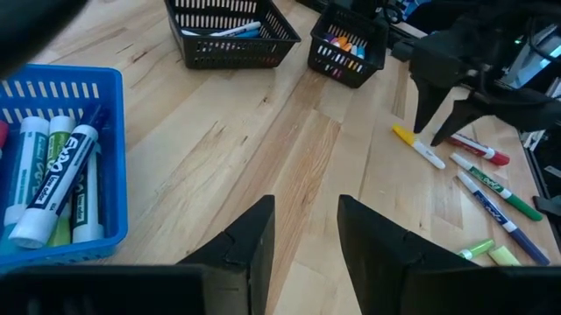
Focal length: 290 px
With respect to the fingers, the blue basket @ <117, 166> is located on the left.
The blue basket @ <117, 166> lies ahead of the gripper tips, along the gripper axis, by 0.073 metres.
